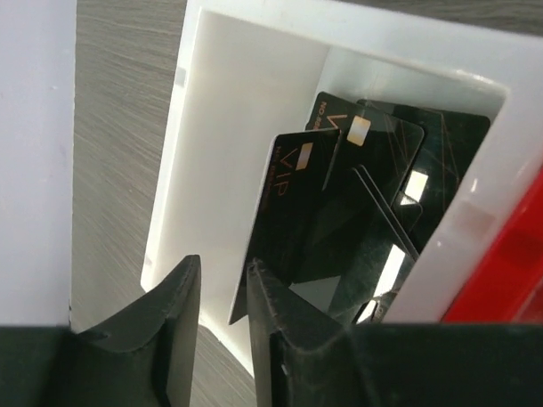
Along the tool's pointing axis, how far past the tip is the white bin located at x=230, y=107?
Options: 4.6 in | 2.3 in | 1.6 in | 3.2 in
2.3 in

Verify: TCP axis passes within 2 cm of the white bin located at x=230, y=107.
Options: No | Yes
No

